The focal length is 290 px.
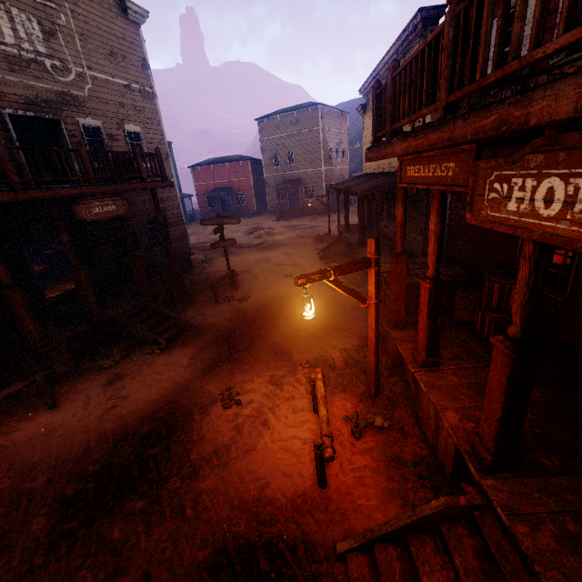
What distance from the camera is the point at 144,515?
4.38 meters

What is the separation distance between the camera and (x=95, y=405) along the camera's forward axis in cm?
684

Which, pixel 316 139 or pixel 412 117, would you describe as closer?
pixel 412 117

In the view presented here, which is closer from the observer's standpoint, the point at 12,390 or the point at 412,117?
the point at 412,117

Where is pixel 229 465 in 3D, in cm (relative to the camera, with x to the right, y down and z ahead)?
(-106, 300, 501)

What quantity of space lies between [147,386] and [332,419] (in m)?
4.68

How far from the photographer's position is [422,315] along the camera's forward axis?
16.7ft

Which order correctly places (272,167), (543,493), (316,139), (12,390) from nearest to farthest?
(543,493)
(12,390)
(316,139)
(272,167)

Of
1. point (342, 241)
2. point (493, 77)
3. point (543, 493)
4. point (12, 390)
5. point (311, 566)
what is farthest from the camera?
point (342, 241)

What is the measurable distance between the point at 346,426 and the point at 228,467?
2213 millimetres

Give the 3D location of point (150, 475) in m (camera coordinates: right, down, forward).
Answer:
(-2.40, 3.15, 4.98)

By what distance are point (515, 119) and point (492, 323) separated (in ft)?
15.2

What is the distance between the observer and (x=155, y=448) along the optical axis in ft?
18.0

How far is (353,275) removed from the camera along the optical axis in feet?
43.1

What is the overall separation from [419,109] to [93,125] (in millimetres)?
12804

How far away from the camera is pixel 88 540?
13.6 ft

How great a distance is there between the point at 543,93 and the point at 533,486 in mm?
3884

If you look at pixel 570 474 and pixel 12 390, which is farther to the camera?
pixel 12 390

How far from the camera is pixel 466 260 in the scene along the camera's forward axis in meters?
8.48

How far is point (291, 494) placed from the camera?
4.44 meters

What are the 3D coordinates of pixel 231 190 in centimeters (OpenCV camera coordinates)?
(-773, -1305, 3778)

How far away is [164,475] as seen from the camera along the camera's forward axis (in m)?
4.96

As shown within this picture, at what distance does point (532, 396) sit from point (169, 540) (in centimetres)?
568
